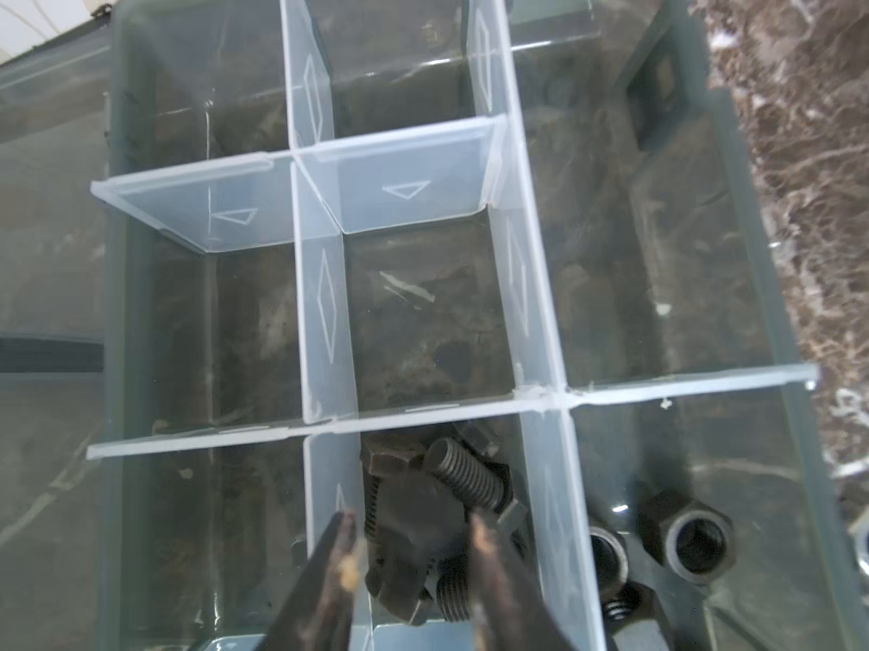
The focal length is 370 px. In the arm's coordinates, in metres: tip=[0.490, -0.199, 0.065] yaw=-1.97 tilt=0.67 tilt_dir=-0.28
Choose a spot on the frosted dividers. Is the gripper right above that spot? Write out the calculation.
Frosted dividers: at (324, 316)
Where the gripper would land: (424, 486)
Gap right in the picture ≈ -0.029 m
Gap up in the picture ≈ 0.056 m
Picture right, in the arm's axes = (cos(yaw), sin(yaw)) = (cos(-1.97), sin(-1.97)) = (-0.389, -0.921)
Picture up, in the arm's axes = (-sin(yaw), cos(yaw)) = (0.921, -0.389)
Move = gap right × picture right + gap up × picture up = -0.029 × (-0.389, -0.921) + 0.056 × (0.921, -0.389) = (0.063, 0.005) m
Target = tip + move = (0.490, -0.199) + (0.063, 0.005) = (0.553, -0.194) m
Length of the move = √(0.063² + 0.005²) = 0.063 m
Lined up (within 0.02 m)? 0.063 ≥ 0.02, so no
